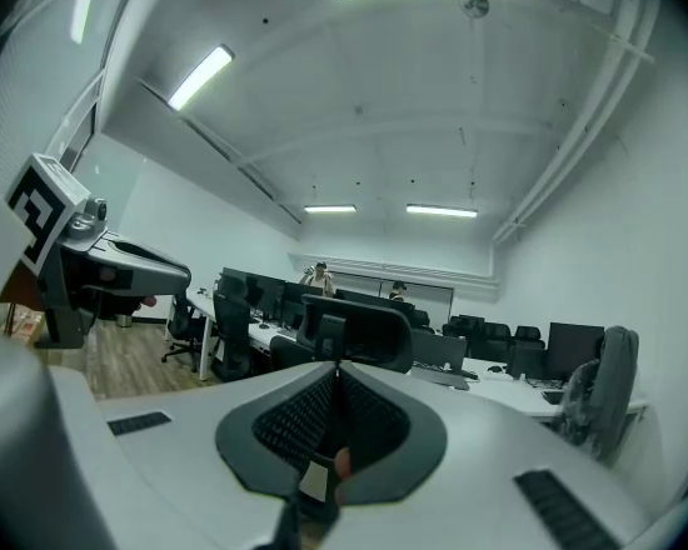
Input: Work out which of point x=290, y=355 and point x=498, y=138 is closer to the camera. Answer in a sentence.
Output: The nearer one is point x=290, y=355.
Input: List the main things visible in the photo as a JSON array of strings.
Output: ["gripper", "handheld device", "black-and-white marker cube", "desks", "monitors", "office chairs", "ceiling lights", "ceiling pipes", "people", "grey garment", "wood-look floor"]
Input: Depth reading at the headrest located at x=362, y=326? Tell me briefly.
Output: 0.47 meters or so.
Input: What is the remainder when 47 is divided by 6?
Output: The remainder is 5.
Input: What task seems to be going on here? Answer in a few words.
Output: Holding up handheld grippers in an office
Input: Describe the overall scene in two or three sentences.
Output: This is a wide fisheye view of a white-walled office with rows of desks, dark monitors and black office chairs under bright strip lights. A grey and black gripper fills the foreground, and a similar device with a black-and-white marker cube is at the left. A couple of people can be seen at the far end of the room.
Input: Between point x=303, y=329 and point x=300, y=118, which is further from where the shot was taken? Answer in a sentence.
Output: Point x=300, y=118 is further.
